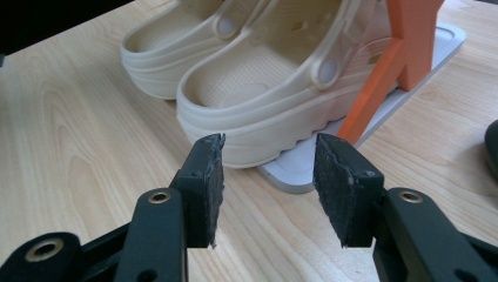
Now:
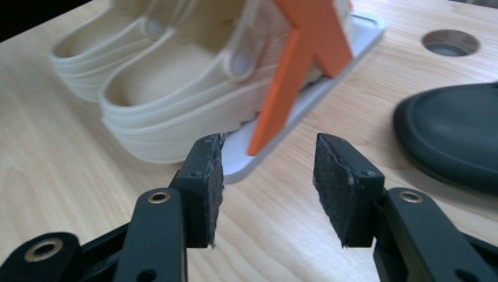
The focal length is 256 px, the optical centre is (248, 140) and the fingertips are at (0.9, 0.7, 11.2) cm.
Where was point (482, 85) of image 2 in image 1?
out of view
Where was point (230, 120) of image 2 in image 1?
[305, 128]
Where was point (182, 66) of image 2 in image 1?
[253, 68]
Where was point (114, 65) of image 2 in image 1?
[181, 62]
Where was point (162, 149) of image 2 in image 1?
[237, 153]
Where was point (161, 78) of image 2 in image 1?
[232, 78]
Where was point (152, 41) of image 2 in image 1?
[221, 40]
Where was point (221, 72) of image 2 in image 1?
[307, 78]
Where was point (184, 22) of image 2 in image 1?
[261, 23]
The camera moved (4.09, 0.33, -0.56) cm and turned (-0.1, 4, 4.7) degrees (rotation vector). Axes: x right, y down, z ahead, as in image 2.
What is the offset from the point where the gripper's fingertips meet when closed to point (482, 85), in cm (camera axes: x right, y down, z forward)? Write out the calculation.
In image 1: out of view, so can't triangulate
Depth by eye: about 18.3 cm
Right of the camera: about 16.9 cm
Down from the camera: about -4.0 cm
From the fingertips = (right, down, depth) - fingertips = (16.9, -4.0, 18.3) - (0.9, 0.7, 11.2) = (16.0, -4.7, 7.1) cm
Between the fingers? no
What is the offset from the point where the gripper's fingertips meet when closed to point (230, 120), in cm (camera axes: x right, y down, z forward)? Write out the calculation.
In image 1: (305, 128)
Lens distortion: small
Corrected for the turn = (305, 128) rotated by (0.1, -4, -4.7) degrees = (285, 124)
Disparity in x = 285 - 230 = 55 px
Pixels from centre = 285 - 248 = 37 px
Depth = (focal length * move right - pixels from centre * move ahead) / disparity = (256 * 4.09 - 37 * (-0.56)) / 55 = (1047.04 - (-20.72)) / 55 = 1067.76 / 55 = 19.4 cm
Right of the camera = (x - centre x) * depth / focal length = (230 - 248) * 19.4 / 256 = -1.4 cm
Down from the camera = (y - centre y) * depth / focal length = (120 - 140) * 19.4 / 256 = -1.5 cm
From the fingertips = (right, down, depth) - fingertips = (-1.4, -1.5, 19.4) - (0.9, 0.7, 11.2) = (-2.3, -2.2, 8.2) cm
Between the fingers? no
